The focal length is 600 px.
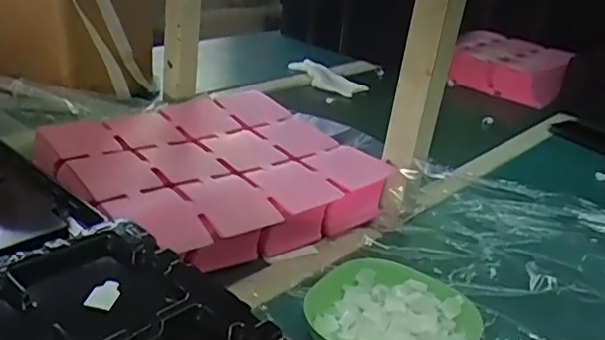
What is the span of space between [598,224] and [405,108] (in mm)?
278

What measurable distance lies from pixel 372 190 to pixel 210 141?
0.223 metres

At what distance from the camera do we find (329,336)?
0.520 m

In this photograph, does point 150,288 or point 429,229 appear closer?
point 150,288

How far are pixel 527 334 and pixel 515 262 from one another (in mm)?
139

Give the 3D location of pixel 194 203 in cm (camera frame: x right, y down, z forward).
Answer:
(-10.8, 3.3, 59.9)

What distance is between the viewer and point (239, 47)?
146.6 centimetres

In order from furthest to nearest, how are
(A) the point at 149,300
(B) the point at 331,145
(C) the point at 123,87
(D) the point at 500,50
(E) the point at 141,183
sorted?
1. (D) the point at 500,50
2. (C) the point at 123,87
3. (B) the point at 331,145
4. (E) the point at 141,183
5. (A) the point at 149,300

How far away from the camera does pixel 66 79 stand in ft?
2.976

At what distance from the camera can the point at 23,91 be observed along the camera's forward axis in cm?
85.9

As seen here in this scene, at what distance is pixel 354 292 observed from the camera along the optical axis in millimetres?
574

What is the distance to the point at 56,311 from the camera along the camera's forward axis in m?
0.384

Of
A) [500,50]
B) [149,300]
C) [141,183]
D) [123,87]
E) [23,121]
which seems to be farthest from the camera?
[500,50]

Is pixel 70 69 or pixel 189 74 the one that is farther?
pixel 189 74

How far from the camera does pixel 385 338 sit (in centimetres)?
50.9

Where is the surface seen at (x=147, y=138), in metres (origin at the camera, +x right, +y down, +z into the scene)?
(-0.196, -0.040, 0.756)

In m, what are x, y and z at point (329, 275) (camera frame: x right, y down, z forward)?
(0.026, 0.102, 0.575)

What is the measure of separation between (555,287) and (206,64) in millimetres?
1146

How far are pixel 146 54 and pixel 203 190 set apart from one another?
1.818ft

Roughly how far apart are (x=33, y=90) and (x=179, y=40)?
0.244 meters

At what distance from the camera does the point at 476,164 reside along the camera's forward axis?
961 mm

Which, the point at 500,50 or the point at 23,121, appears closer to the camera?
the point at 23,121

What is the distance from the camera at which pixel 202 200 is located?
0.614 meters
